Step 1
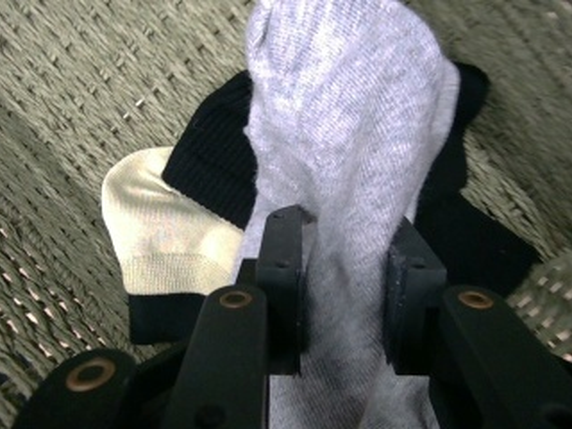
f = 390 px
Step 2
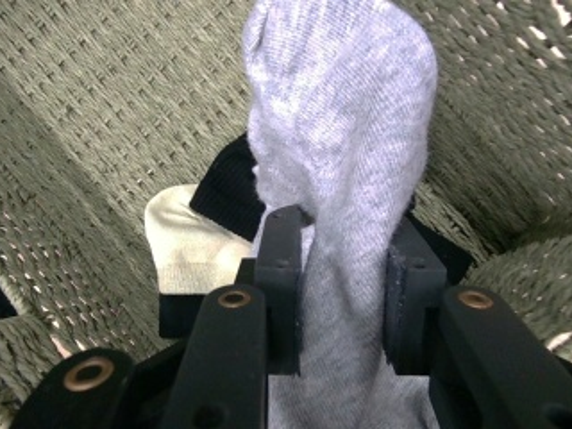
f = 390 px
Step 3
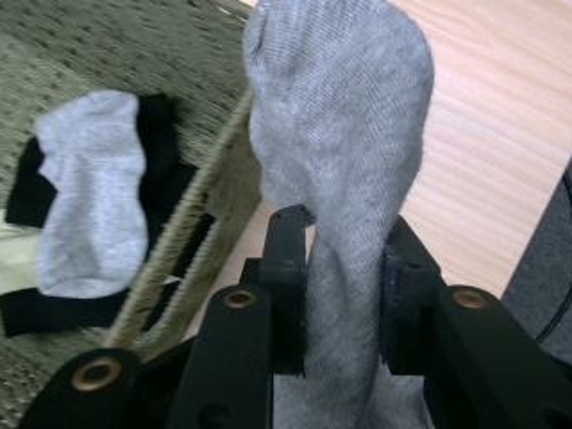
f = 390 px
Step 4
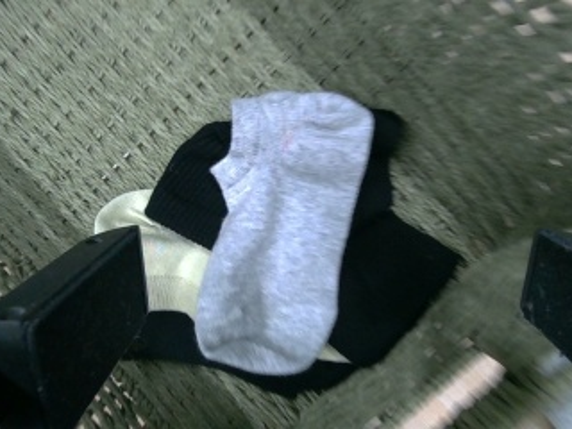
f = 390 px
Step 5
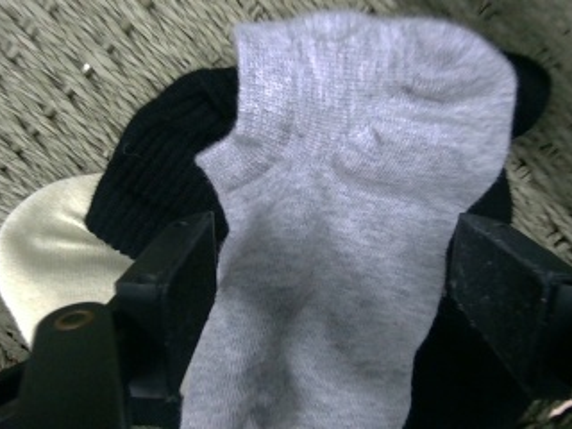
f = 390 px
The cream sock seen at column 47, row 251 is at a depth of 124mm.
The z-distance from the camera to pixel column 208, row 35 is 128mm.
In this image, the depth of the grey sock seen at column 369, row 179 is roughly 84mm.
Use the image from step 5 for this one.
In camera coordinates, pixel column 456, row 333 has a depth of 102mm.
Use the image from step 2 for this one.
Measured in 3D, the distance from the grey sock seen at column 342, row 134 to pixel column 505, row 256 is 177mm.
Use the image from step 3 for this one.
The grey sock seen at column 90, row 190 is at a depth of 256mm.
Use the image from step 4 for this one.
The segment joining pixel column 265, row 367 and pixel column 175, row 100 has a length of 157mm.
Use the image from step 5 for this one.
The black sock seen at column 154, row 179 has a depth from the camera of 117mm.
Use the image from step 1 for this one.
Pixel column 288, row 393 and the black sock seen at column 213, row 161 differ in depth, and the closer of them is pixel column 288, row 393.
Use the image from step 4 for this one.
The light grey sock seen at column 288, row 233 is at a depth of 191mm.
